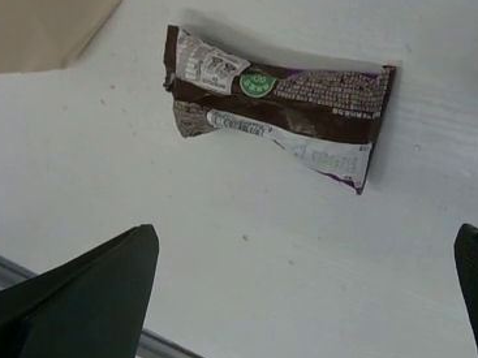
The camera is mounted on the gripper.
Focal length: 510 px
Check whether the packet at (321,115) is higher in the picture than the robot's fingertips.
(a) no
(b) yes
b
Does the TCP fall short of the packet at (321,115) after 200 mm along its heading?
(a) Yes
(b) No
b
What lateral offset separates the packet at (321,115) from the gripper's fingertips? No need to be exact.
Right: 7 mm
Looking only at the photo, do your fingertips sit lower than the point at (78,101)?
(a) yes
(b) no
a
